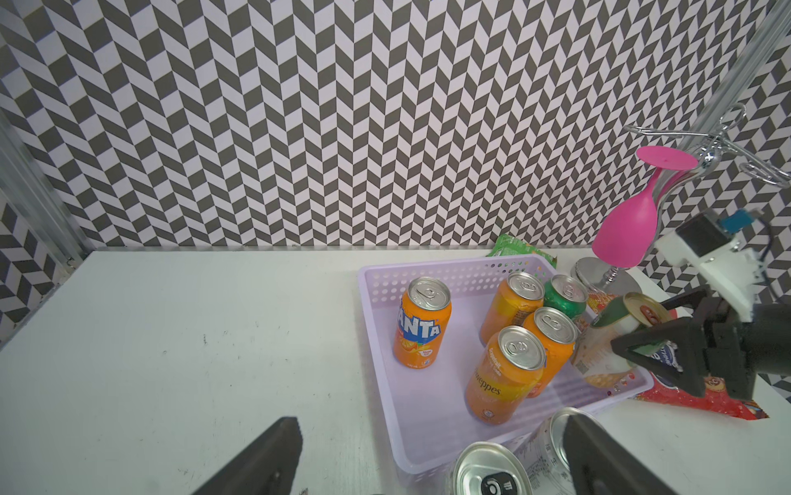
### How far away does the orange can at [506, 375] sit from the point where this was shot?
~11.8 inches

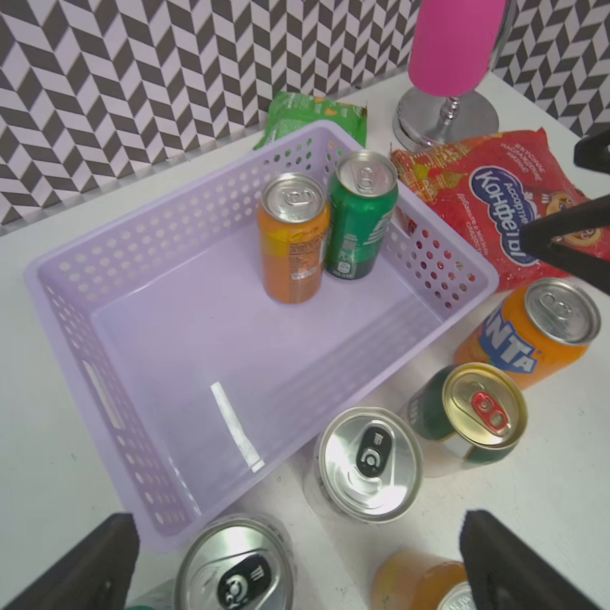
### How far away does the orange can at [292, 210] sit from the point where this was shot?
~11.5 inches

